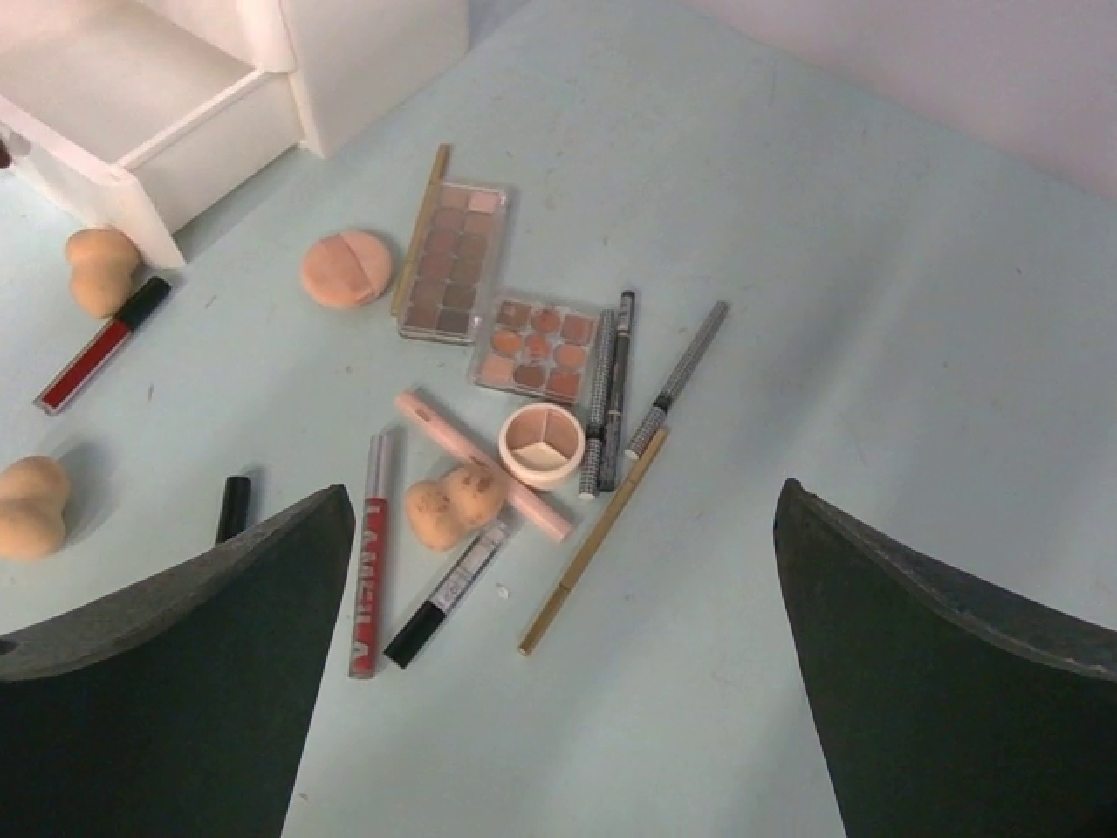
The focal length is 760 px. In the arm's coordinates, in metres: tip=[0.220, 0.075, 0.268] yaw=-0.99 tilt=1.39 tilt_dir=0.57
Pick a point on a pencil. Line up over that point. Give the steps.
Pencil: pixel (657, 444)
Going straight down, the gripper lands at: (531, 701)
Gap right in the picture: about 0.071 m
Gap up in the picture: about 0.145 m
Picture right, in the arm's axes = (cos(yaw), sin(yaw)) = (cos(-0.99), sin(-0.99)) = (0.549, -0.836)
Picture up, in the arm's axes = (-sin(yaw), cos(yaw)) = (0.836, 0.549)
Move = gap right * picture right + gap up * picture up = 0.071 * (0.549, -0.836) + 0.145 * (0.836, 0.549) = (0.160, 0.020) m
Target = tip + move = (0.220, 0.075) + (0.160, 0.020) = (0.380, 0.095) m
Length of the move = sqrt(0.160^2 + 0.020^2) = 0.161 m
Lined up to begin with (within 0.02 m)? 0.161 >= 0.02, so no
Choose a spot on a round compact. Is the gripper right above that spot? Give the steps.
Round compact: pixel (543, 428)
Going straight down, the gripper lands at: (531, 701)
Gap right in the picture: about 0.004 m
Gap up in the picture: about 0.148 m
Picture right, in the arm's axes = (cos(yaw), sin(yaw)) = (cos(-0.99), sin(-0.99)) = (0.549, -0.836)
Picture up, in the arm's axes = (-sin(yaw), cos(yaw)) = (0.836, 0.549)
Move = gap right * picture right + gap up * picture up = 0.004 * (0.549, -0.836) + 0.148 * (0.836, 0.549) = (0.126, 0.078) m
Target = tip + move = (0.220, 0.075) + (0.126, 0.078) = (0.346, 0.153) m
Length of the move = sqrt(0.126^2 + 0.078^2) = 0.148 m
Lined up (within 0.02 m)? 0.148 >= 0.02, so no
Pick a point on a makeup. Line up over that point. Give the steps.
Makeup: pixel (96, 353)
Going straight down, the gripper lands at: (531, 701)
Gap right in the picture: about -0.264 m
Gap up in the picture: about 0.194 m
Picture right, in the arm's axes = (cos(yaw), sin(yaw)) = (cos(-0.99), sin(-0.99)) = (0.549, -0.836)
Picture up, in the arm's axes = (-sin(yaw), cos(yaw)) = (0.836, 0.549)
Move = gap right * picture right + gap up * picture up = -0.264 * (0.549, -0.836) + 0.194 * (0.836, 0.549) = (0.017, 0.327) m
Target = tip + move = (0.220, 0.075) + (0.017, 0.327) = (0.237, 0.402) m
Length of the move = sqrt(0.017^2 + 0.327^2) = 0.327 m
Lined up to begin with (within 0.02 m)? 0.327 >= 0.02, so no
